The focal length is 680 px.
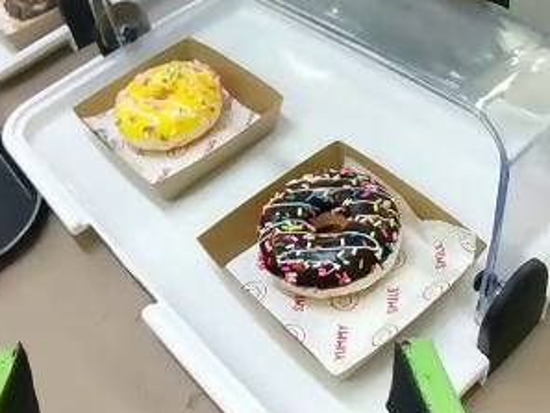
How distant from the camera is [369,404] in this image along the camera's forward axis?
1.238ft

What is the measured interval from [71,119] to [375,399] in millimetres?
365

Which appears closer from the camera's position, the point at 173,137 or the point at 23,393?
the point at 23,393

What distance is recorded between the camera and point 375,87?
1.792 feet

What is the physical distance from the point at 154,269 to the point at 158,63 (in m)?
0.20

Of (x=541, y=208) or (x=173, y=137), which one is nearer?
(x=541, y=208)

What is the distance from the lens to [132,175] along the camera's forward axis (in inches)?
20.73

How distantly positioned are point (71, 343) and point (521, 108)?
32.8 centimetres

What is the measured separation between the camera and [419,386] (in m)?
0.12

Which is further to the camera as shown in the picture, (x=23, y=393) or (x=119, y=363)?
(x=119, y=363)

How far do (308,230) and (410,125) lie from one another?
0.15m

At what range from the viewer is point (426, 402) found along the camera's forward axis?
11.3 cm

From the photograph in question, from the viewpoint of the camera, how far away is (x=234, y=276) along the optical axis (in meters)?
0.45

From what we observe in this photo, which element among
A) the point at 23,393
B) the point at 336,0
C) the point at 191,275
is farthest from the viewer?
the point at 191,275

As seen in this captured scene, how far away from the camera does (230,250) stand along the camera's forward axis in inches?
17.74

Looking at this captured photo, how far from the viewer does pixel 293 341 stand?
0.41m

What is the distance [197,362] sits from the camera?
390 mm

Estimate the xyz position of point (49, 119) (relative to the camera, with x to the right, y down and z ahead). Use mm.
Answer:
(-202, -76, 578)

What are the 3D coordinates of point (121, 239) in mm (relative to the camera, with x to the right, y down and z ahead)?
(-112, 25, 485)

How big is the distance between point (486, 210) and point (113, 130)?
0.31 meters

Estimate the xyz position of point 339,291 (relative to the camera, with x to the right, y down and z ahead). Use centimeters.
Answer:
(3.9, 5.2, 40.4)

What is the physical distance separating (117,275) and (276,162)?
148 millimetres

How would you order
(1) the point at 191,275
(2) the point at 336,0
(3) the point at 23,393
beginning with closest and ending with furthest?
(3) the point at 23,393 → (2) the point at 336,0 → (1) the point at 191,275
